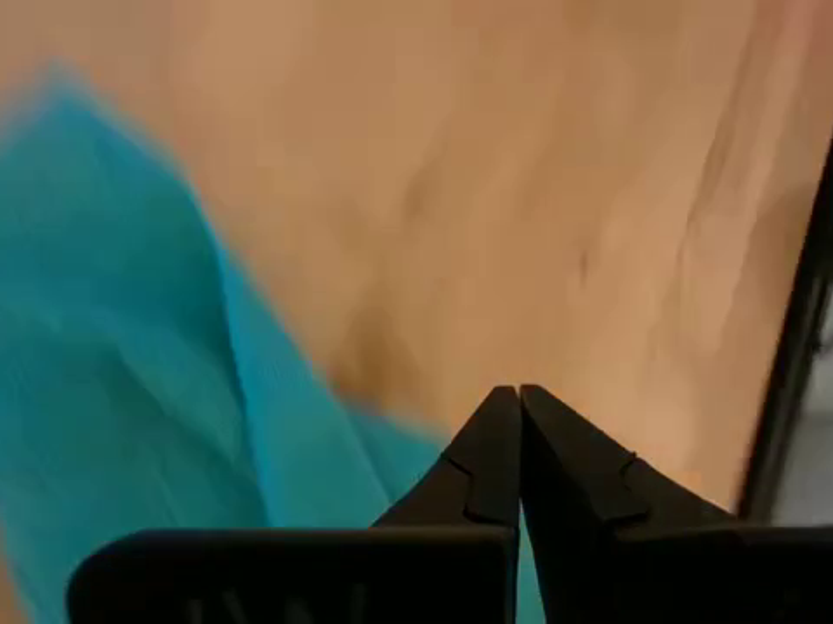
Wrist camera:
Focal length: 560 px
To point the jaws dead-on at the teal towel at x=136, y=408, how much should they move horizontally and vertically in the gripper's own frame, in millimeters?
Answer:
112 millimeters left, then 32 millimeters down
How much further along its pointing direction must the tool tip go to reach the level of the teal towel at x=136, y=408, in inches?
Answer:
around 2.4 inches
